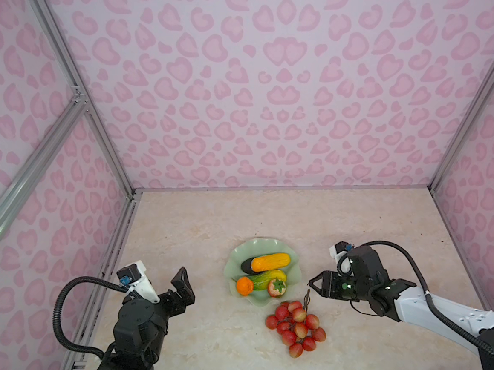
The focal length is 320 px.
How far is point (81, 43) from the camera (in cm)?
86.2
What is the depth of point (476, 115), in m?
1.000
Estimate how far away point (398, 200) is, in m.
1.207
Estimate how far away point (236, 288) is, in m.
0.908
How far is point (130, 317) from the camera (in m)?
0.521
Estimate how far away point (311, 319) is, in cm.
81.5
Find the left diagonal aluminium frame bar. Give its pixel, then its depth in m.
(77, 106), 0.904 m
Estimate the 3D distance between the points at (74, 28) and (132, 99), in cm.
22.1
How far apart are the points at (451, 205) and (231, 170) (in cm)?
82.5
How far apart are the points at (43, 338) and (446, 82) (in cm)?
132.1
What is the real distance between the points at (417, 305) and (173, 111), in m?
0.875
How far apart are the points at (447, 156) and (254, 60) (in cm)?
75.9
